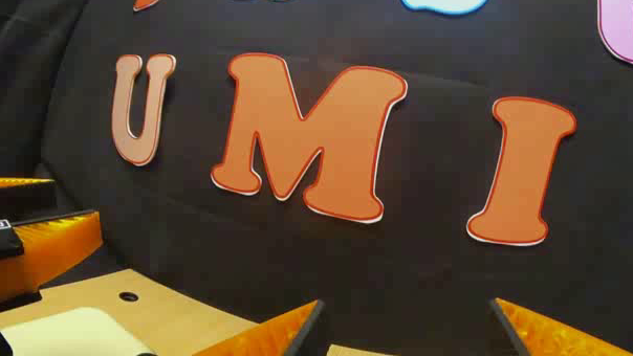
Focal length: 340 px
further back: pixel <230, 163> or pixel <474, 177>	Pixel <230, 163>
pixel <291, 185> depth	623 mm
pixel <352, 117> ↔ pixel <291, 185> distance	180 mm
